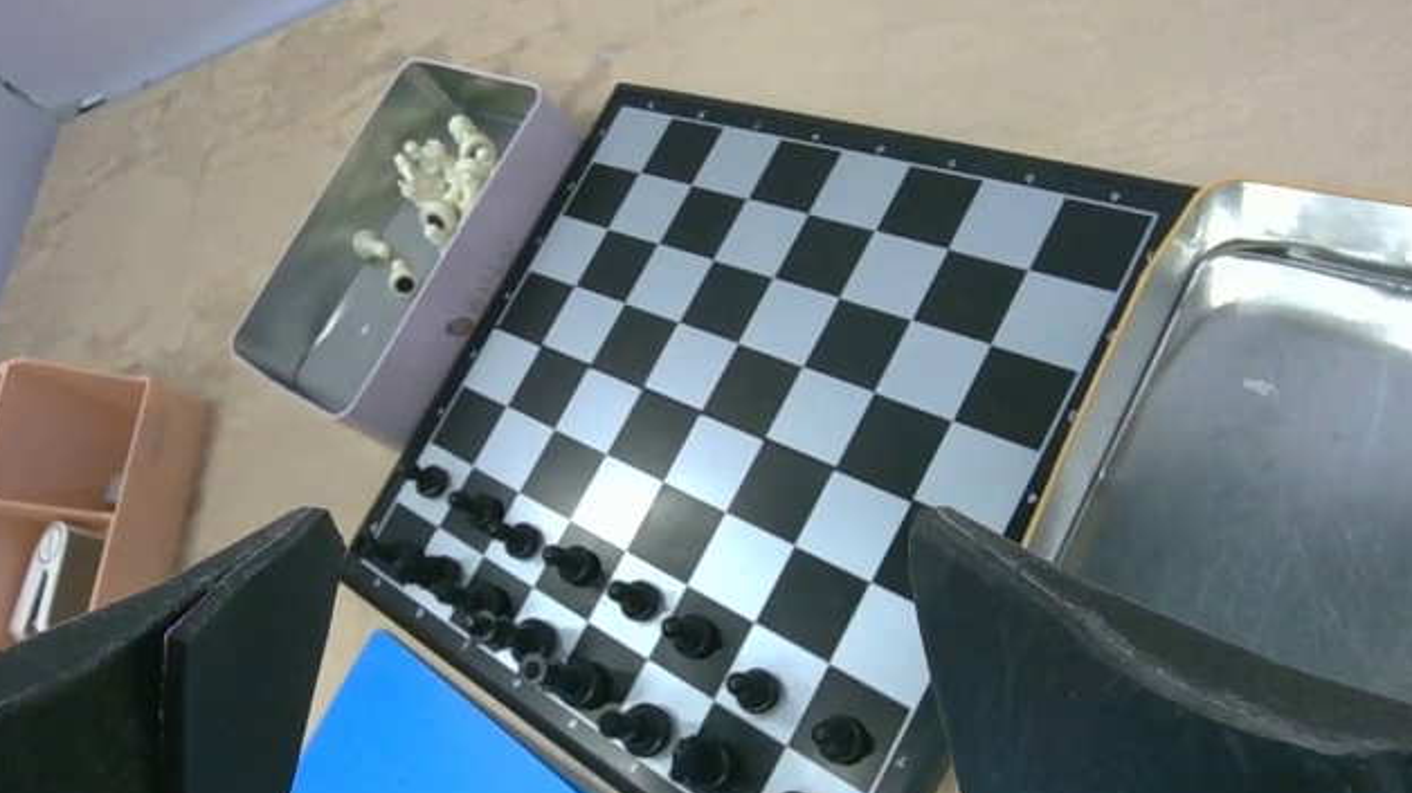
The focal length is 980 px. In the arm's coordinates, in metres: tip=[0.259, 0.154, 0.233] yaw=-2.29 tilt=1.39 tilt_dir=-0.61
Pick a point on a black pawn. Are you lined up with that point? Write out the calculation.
Black pawn: pixel (842, 737)
Where the gripper would land if lowered vertically: (953, 735)
Error right in the picture ≈ -0.032 m
Error up in the picture ≈ 0.000 m
Picture right, in the arm's axes = (cos(yaw), sin(yaw)) = (cos(-2.29), sin(-2.29)) = (-0.659, -0.752)
Picture up, in the arm's axes = (-sin(yaw), cos(yaw)) = (0.752, -0.659)
Move = error right * picture right + error up * picture up = -0.032 * (-0.659, -0.752) + 0.000 * (0.752, -0.659) = (0.021, 0.024) m
Target = tip + move = (0.259, 0.154) + (0.021, 0.024) = (0.280, 0.178) m
Distance to move = sqrt(0.021^2 + 0.024^2) = 0.032 m
Lined up (within 0.02 m)? 0.032 >= 0.02, so no
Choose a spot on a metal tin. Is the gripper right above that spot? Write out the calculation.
Metal tin: pixel (351, 344)
Where the gripper would land if lowered vertically: (953, 735)
Error right in the picture ≈ -0.291 m
Error up in the picture ≈ 0.229 m
Picture right, in the arm's axes = (cos(yaw), sin(yaw)) = (cos(-2.29), sin(-2.29)) = (-0.659, -0.752)
Picture up, in the arm's axes = (-sin(yaw), cos(yaw)) = (0.752, -0.659)
Move = error right * picture right + error up * picture up = -0.291 * (-0.659, -0.752) + 0.229 * (0.752, -0.659) = (0.364, 0.068) m
Target = tip + move = (0.259, 0.154) + (0.364, 0.068) = (0.623, 0.222) m
Distance to move = sqrt(0.364^2 + 0.068^2) = 0.370 m
Lined up (within 0.02 m)? 0.370 >= 0.02, so no
